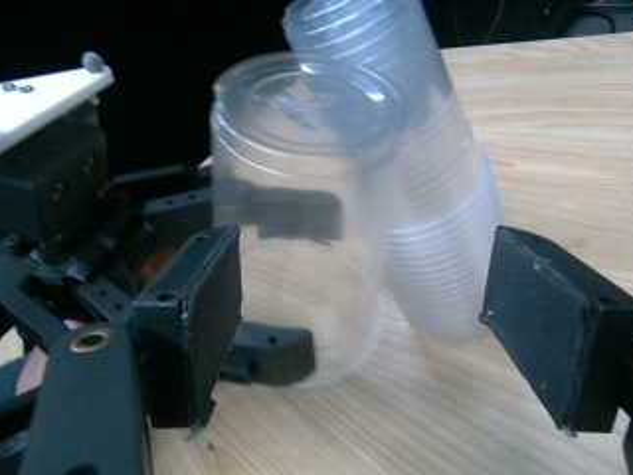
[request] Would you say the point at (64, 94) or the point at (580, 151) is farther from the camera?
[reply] the point at (580, 151)
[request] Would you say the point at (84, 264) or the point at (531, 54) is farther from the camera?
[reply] the point at (531, 54)
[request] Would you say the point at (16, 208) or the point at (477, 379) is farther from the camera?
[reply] the point at (477, 379)
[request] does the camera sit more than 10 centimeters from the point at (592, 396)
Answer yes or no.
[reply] no
